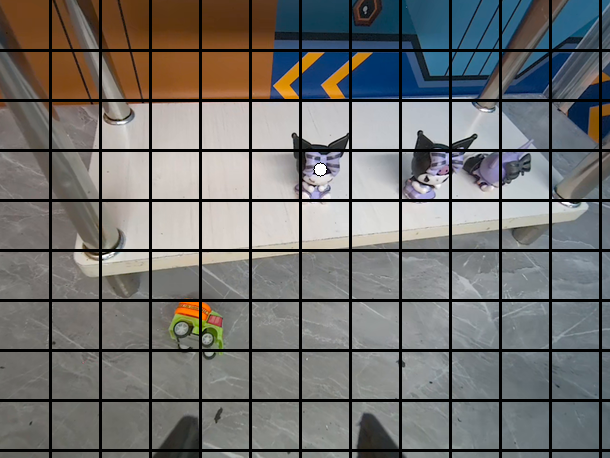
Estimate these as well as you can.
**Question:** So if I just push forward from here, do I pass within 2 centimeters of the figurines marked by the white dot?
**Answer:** No.

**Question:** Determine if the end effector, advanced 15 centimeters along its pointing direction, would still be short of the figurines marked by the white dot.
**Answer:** Yes.

